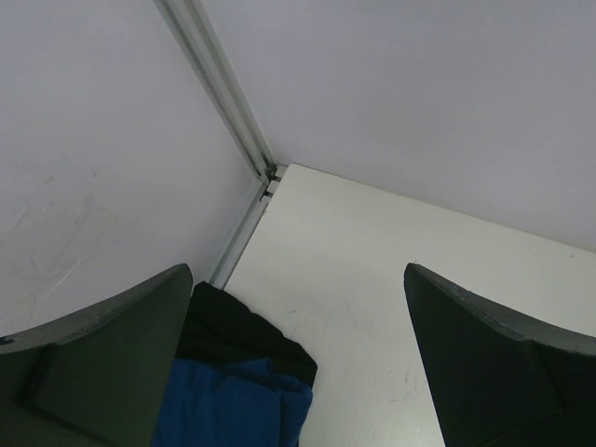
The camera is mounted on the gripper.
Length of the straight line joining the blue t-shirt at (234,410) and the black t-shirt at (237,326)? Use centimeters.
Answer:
~12 cm
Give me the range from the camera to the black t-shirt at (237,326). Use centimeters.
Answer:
~47 cm
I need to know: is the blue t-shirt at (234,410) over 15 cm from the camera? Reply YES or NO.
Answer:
YES
